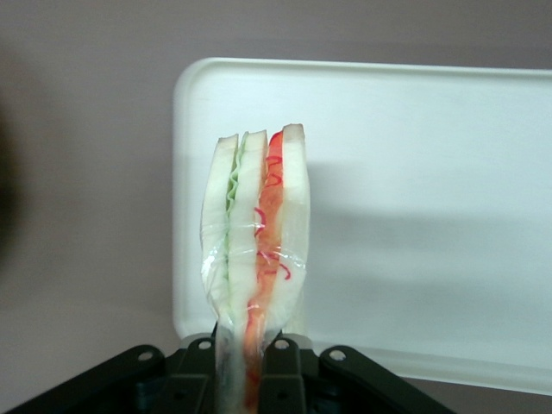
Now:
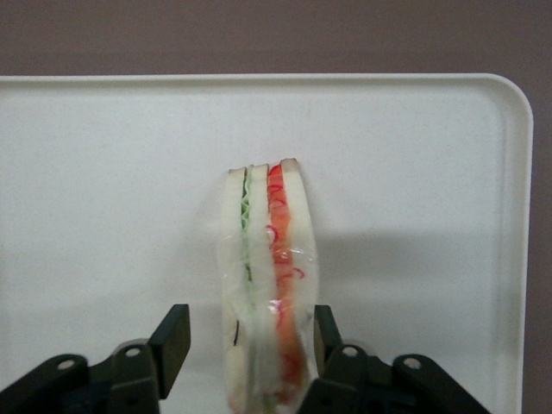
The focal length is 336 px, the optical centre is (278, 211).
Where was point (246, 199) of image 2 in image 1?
moved
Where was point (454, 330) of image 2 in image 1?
out of view
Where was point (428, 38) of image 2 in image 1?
out of view
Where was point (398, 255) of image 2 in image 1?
[526, 228]
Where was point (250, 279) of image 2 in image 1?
moved
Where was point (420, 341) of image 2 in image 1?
[532, 299]
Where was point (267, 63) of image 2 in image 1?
[439, 56]
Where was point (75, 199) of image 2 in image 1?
hidden
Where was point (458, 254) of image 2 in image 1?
out of view
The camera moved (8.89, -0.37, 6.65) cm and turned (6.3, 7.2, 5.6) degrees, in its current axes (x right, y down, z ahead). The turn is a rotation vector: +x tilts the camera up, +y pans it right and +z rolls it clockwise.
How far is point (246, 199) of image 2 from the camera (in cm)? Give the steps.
Match in image 1: it moved, so can't triangulate
Estimated depth ≈ 19.5 cm
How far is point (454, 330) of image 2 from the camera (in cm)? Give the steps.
Match in image 1: out of view, so can't triangulate
Estimated depth ≈ 23.6 cm
